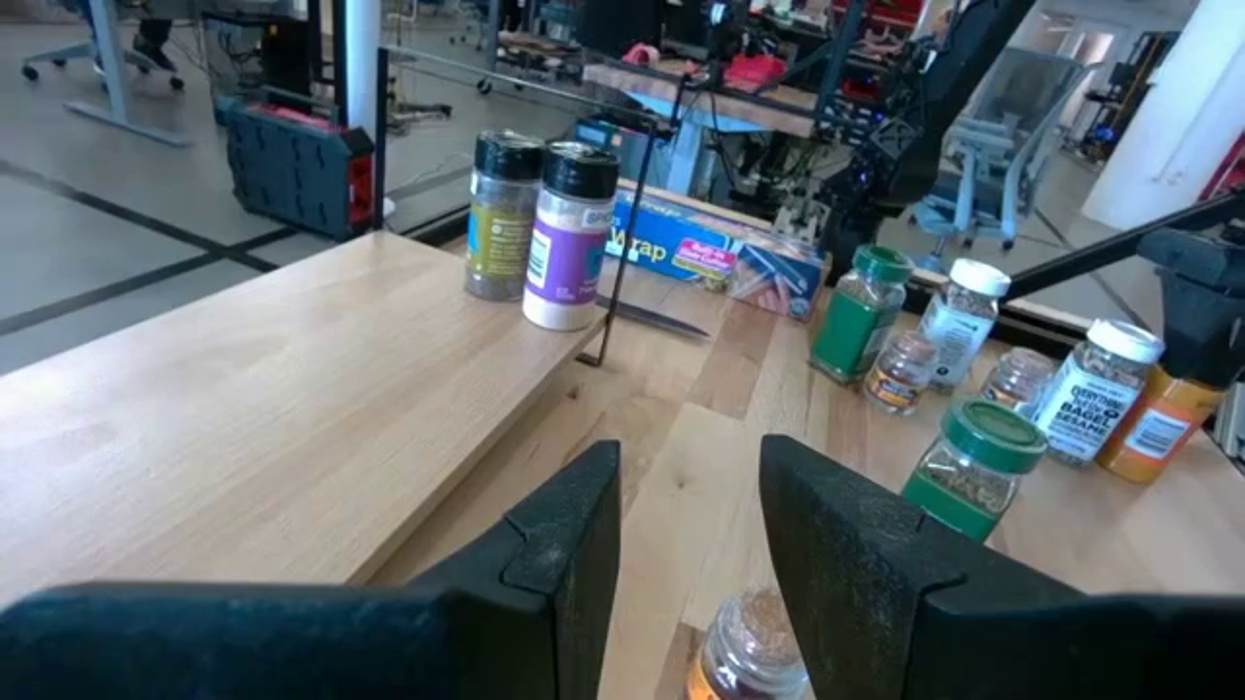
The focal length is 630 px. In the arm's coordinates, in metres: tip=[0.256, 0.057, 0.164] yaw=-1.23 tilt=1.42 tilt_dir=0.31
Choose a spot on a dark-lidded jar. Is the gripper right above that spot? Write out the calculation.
Dark-lidded jar: pixel (866, 302)
Where the gripper would land: below the image
Offset right in the image ≈ 0.192 m
Offset up in the image ≈ 0.356 m
Image right, in the arm's axes = (cos(yaw), sin(yaw)) = (cos(-1.23), sin(-1.23)) = (0.334, -0.942)
Image up, in the arm's axes = (-sin(yaw), cos(yaw)) = (0.942, 0.334)
Move = offset right · image right + offset up · image up = 0.192 · (0.334, -0.942) + 0.356 · (0.942, 0.334) = (0.399, -0.062) m
Target = tip + move = (0.256, 0.057) + (0.399, -0.062) = (0.655, -0.005) m
Length of the move = √(0.399² + (-0.062)²) = 0.404 m
Lined up (within 0.02 m)? 0.404 ≥ 0.02, so no
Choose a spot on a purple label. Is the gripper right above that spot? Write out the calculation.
Purple label: pixel (565, 263)
Where the gripper would land: below the image
Offset right in the image ≈ -0.036 m
Offset up in the image ≈ 0.281 m
Image right, in the arm's axes = (cos(yaw), sin(yaw)) = (cos(-1.23), sin(-1.23)) = (0.334, -0.942)
Image up, in the arm's axes = (-sin(yaw), cos(yaw)) = (0.942, 0.334)
Move = offset right · image right + offset up · image up = -0.036 · (0.334, -0.942) + 0.281 · (0.942, 0.334) = (0.253, 0.128) m
Target = tip + move = (0.256, 0.057) + (0.253, 0.128) = (0.509, 0.185) m
Length of the move = √(0.253² + 0.128²) = 0.284 m
Lined up (within 0.02 m)? 0.284 ≥ 0.02, so no
